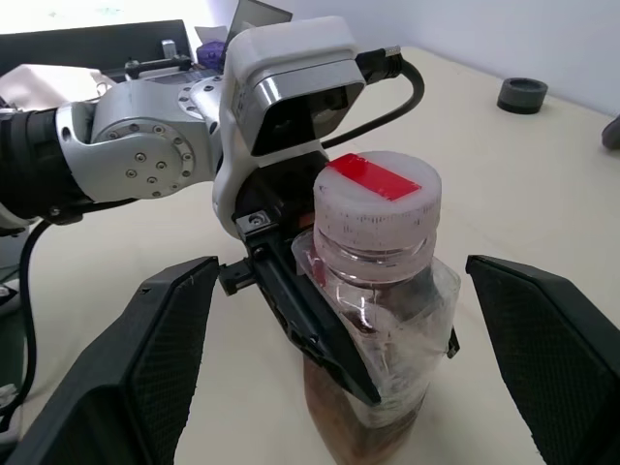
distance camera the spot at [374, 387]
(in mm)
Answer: I'd estimate 124mm.
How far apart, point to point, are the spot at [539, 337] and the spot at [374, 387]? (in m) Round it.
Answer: My estimate is 0.06m.
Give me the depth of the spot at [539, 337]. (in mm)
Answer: It's about 74mm away.
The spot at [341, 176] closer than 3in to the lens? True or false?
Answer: false
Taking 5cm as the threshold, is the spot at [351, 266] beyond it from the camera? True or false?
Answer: true
